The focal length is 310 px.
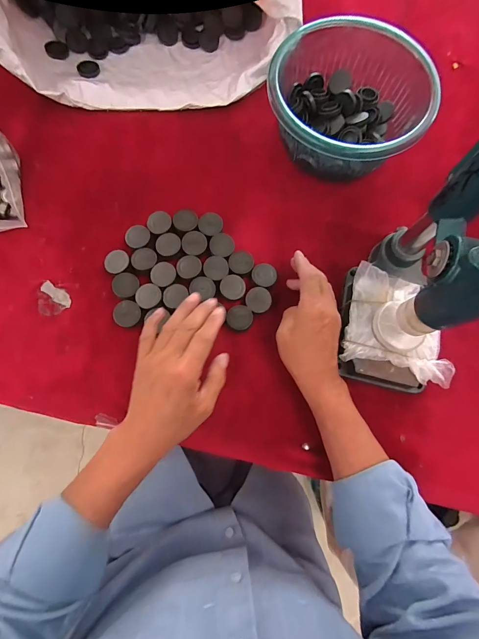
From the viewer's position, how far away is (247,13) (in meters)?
0.505

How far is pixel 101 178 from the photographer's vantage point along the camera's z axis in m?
0.443

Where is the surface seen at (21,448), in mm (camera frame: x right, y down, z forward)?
(-699, 413, 1006)

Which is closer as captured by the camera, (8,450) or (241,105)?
(241,105)

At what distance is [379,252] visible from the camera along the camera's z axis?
405 millimetres

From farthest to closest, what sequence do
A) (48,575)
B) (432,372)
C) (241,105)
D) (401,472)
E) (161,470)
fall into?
1. (241,105)
2. (161,470)
3. (432,372)
4. (401,472)
5. (48,575)

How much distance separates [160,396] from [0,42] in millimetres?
504

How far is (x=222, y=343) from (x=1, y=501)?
104.3 cm

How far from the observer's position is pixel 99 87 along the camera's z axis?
1.527ft

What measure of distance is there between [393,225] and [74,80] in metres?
0.506

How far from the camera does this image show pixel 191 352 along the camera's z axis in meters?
0.310

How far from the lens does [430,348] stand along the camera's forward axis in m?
0.368

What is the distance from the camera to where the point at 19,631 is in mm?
249

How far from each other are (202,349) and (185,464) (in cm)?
21.7

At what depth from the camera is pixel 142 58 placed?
1.643 ft

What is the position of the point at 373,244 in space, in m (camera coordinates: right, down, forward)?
(0.180, -0.100, 0.420)

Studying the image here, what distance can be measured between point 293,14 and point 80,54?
33.6cm

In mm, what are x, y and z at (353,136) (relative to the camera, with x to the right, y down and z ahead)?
(163, -262, 448)

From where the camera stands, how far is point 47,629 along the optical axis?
0.885 ft

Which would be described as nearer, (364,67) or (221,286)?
(221,286)

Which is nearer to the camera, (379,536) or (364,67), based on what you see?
(379,536)

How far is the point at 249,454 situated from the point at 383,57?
1.843 ft

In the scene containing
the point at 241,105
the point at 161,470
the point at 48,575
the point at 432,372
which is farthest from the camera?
the point at 241,105
